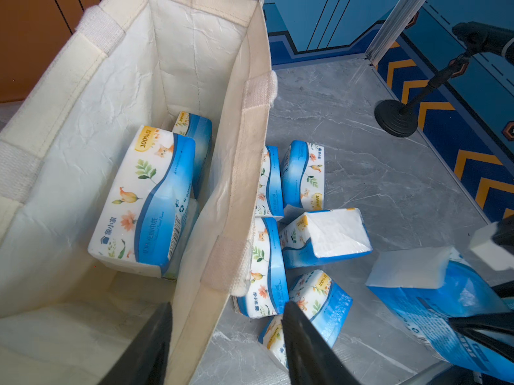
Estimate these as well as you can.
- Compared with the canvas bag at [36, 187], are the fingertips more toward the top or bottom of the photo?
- Bottom
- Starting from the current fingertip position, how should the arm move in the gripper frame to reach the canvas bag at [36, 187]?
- 15.4 cm left, 1.2 cm up, 9.3 cm forward
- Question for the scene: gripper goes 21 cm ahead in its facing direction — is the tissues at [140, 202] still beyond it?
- No
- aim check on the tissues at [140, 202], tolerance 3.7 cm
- No
